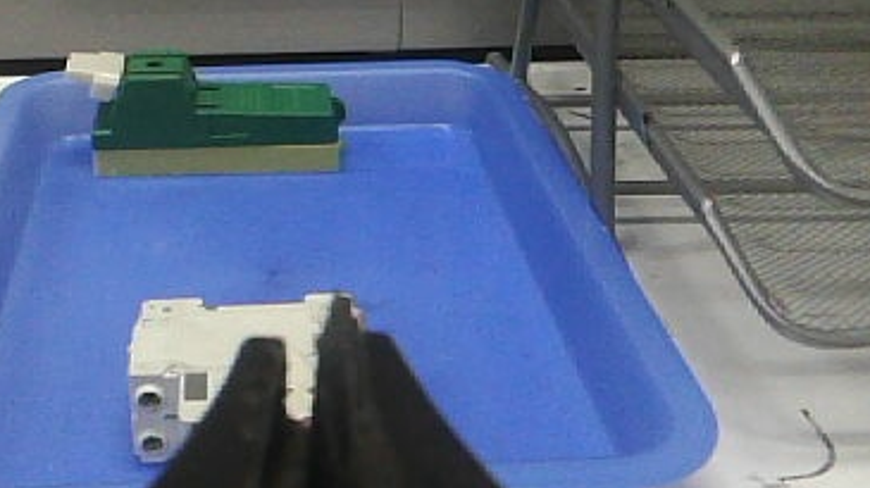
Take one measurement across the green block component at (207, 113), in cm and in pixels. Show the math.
Actual span ≈ 11.7 cm
Endpoints: (98, 113), (344, 113)
Span in the image = 344 - 98 = 246 px
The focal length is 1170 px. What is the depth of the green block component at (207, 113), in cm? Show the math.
Depth = focal length * actual span / span in the image = 1170 * 11.7 / 246 = 55.6 cm
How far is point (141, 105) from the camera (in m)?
0.55
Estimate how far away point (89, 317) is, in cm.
45.1
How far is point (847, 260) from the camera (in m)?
0.48
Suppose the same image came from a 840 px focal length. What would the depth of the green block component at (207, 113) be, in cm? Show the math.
Depth = focal length * actual span / span in the image = 840 * 11.7 / 246 = 40.0 cm
